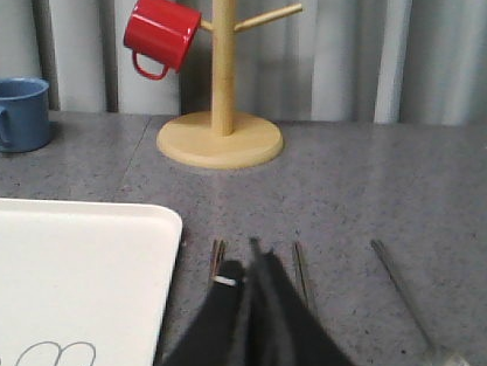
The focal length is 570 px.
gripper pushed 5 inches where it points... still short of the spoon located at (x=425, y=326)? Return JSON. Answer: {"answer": true}
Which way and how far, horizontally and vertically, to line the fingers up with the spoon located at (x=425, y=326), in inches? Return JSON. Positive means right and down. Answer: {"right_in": 4.9, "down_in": 7.5}
